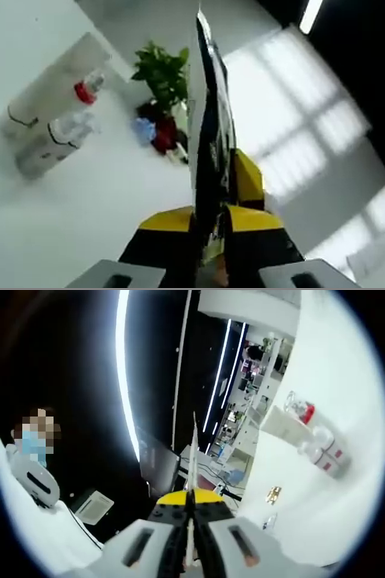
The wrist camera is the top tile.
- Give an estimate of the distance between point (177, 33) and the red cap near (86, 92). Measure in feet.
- 8.4 ft
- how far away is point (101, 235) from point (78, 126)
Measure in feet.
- 0.7 ft
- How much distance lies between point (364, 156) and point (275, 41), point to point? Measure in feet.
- 5.7 ft
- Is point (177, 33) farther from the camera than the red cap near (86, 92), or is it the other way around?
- point (177, 33)
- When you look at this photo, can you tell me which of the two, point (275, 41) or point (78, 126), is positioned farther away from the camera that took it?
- point (275, 41)
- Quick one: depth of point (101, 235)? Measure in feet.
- 1.1 ft
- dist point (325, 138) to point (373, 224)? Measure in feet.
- 4.1 ft
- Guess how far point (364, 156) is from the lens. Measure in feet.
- 7.0 ft
